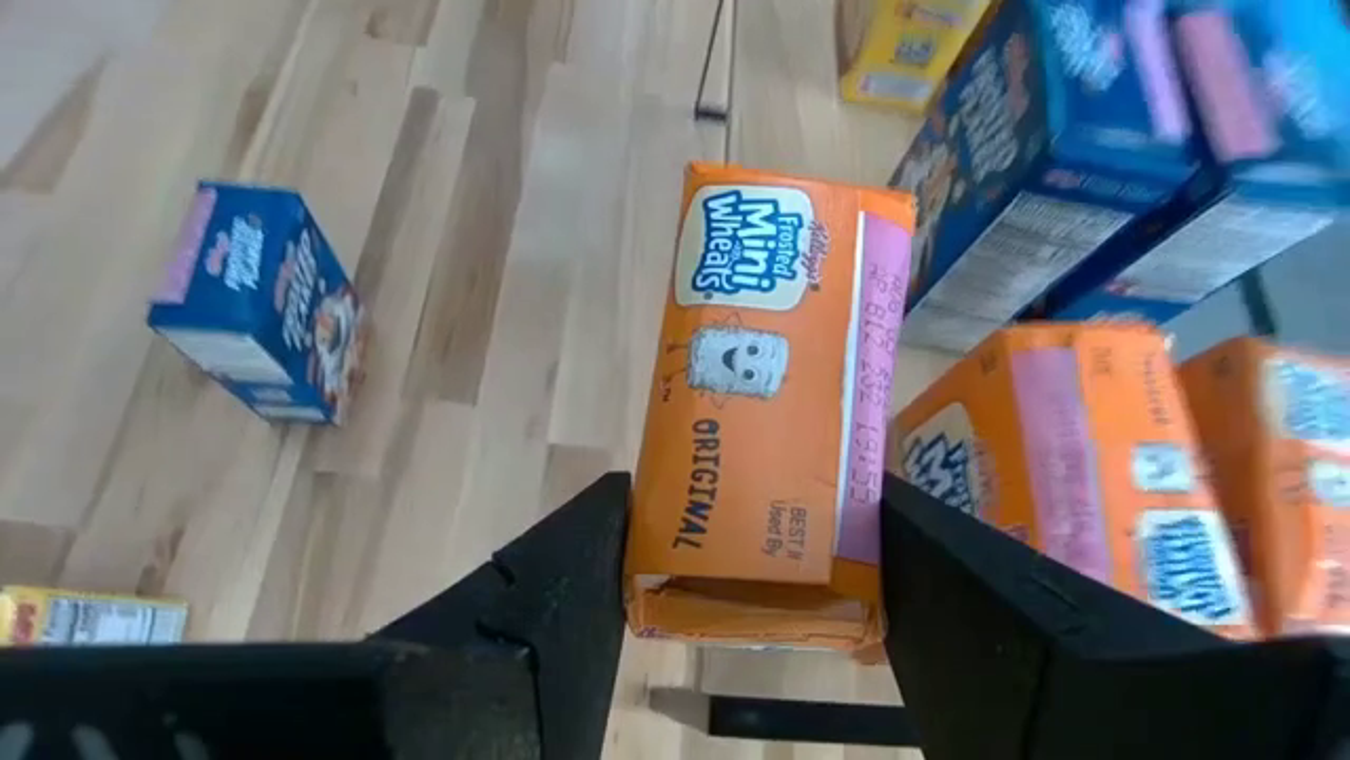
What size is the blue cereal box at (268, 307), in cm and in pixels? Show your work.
Actual span ≈ 9.3 cm
Edges: (234, 391), (308, 211)
Span in the image = sqrt((308 - 234)^2 + (391 - 211)^2) = 195 px
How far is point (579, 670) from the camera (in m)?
0.074
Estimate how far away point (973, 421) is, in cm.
16.1
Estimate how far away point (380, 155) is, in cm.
45.6
